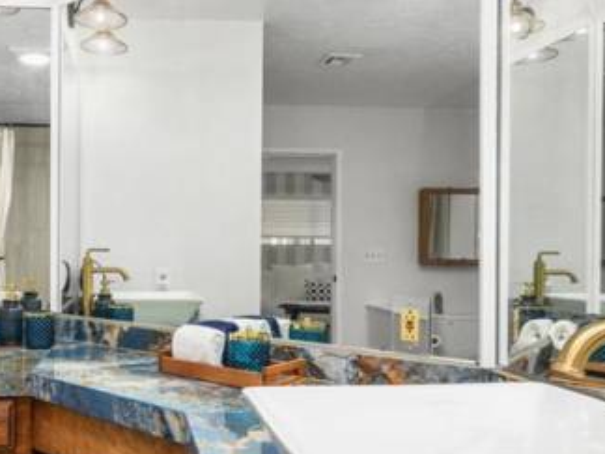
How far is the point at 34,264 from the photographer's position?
6.92ft

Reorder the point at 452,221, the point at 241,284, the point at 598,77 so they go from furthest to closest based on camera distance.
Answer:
1. the point at 241,284
2. the point at 452,221
3. the point at 598,77

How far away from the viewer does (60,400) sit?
1428mm

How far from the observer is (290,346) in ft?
5.47

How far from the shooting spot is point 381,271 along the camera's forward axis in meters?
1.62

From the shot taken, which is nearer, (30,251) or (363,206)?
(363,206)

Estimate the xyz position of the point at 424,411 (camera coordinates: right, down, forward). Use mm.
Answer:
(168, 275, 942)

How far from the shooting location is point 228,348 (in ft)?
5.13

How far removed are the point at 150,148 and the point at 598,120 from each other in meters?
1.27

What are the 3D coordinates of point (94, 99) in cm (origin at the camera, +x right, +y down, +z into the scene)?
(-75, -45, 207)

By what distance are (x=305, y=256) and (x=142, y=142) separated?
2.35 feet

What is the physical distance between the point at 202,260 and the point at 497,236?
85 cm

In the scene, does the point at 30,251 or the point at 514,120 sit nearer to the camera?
the point at 514,120

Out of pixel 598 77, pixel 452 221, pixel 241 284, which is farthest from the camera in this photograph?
pixel 241 284

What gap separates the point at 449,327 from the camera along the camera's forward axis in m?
1.50

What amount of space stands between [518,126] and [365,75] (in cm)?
41

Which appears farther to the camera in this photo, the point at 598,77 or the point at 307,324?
the point at 307,324

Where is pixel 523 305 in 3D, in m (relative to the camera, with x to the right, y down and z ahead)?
(0.46, 0.18, 1.45)

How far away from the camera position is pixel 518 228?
1482mm

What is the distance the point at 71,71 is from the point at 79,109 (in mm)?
150

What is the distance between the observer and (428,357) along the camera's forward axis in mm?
1493

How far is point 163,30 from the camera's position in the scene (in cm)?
197

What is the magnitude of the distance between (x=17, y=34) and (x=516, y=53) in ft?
5.51
